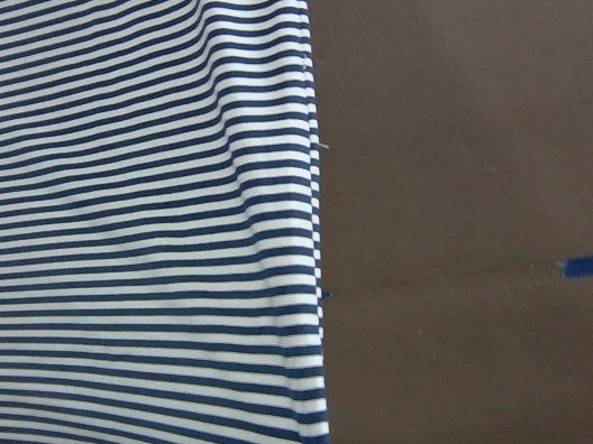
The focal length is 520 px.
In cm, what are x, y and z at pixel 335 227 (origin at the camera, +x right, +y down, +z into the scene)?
(2.0, 0.3, 27.4)

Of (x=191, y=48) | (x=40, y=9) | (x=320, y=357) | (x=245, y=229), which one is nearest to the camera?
(x=320, y=357)

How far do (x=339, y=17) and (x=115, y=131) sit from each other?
0.122 metres

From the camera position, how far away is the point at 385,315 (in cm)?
28.0

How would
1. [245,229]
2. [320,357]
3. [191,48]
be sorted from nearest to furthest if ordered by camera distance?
[320,357] < [245,229] < [191,48]

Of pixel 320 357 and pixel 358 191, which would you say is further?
pixel 358 191

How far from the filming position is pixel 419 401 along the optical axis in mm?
286

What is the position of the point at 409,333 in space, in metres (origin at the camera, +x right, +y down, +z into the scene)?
(0.061, 0.060, 0.280)

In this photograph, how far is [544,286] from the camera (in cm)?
26.9

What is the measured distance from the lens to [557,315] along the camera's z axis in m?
0.271

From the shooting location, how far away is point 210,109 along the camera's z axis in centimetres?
23.6

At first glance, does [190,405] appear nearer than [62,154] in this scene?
Yes

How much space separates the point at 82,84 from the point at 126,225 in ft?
0.261

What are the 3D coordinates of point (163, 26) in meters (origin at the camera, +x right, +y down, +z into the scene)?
(-0.065, -0.096, 0.252)

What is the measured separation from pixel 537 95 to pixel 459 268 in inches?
3.63

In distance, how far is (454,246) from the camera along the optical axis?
270 millimetres

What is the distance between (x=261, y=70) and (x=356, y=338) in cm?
15.0

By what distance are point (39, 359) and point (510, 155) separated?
240 millimetres

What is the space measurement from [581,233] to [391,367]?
0.118m

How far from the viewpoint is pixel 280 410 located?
0.618ft

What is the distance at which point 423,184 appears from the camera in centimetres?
26.6

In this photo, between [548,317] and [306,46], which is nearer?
[306,46]

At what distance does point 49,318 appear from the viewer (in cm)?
22.9
